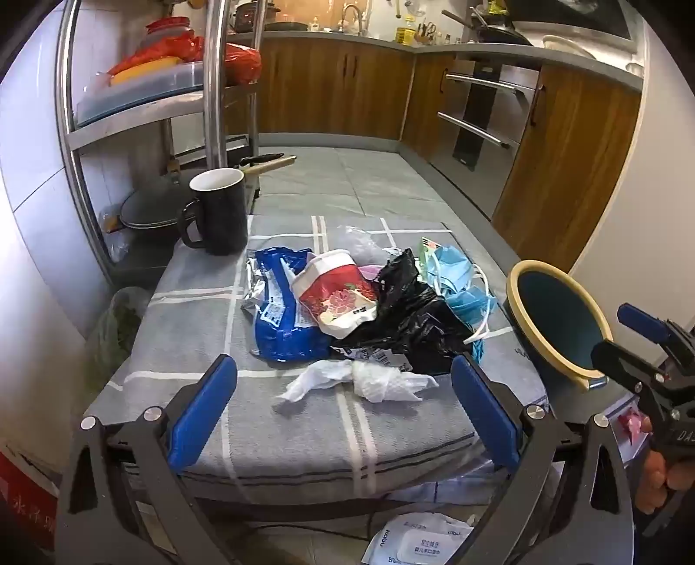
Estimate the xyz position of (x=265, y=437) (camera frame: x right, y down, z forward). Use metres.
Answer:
(-0.071, 0.138, 0.205)

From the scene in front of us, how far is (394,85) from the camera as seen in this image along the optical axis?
133.4 centimetres

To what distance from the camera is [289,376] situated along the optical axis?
0.257 m

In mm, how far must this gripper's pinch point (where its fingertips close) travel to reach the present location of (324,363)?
126

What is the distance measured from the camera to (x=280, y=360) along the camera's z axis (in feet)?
0.830

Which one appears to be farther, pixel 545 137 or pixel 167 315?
pixel 545 137

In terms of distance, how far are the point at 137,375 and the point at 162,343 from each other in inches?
2.00

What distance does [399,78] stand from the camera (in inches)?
51.18

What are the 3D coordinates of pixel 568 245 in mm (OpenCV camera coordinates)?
(607, -106, 525)

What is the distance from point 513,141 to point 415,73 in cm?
103.3

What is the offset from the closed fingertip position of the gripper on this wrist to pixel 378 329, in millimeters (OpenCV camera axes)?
(32, 7, 114)

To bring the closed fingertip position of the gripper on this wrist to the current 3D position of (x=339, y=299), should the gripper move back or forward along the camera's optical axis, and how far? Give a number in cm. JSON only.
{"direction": "forward", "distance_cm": 12.2}

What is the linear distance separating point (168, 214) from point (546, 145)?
1.005 metres

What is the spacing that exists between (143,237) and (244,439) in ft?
2.041

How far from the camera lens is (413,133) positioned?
142.8 cm

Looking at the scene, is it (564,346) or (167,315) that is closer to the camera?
(167,315)

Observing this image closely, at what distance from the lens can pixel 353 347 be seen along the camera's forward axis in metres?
0.250

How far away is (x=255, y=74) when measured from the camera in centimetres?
44.6

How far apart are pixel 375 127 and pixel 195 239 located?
1.565 meters

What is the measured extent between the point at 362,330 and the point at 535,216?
0.735 metres

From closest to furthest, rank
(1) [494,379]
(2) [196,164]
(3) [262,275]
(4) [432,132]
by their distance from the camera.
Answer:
(1) [494,379]
(3) [262,275]
(2) [196,164]
(4) [432,132]

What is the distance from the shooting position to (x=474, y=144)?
34.87 inches

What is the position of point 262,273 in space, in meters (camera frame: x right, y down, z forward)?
(-0.109, -0.015, 0.341)

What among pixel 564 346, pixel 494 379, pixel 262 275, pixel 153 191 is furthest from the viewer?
pixel 153 191

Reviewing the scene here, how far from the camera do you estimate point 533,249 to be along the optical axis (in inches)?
26.31

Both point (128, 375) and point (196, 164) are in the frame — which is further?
point (196, 164)

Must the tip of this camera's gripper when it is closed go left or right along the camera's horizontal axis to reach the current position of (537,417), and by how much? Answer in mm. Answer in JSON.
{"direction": "right", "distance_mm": 61}
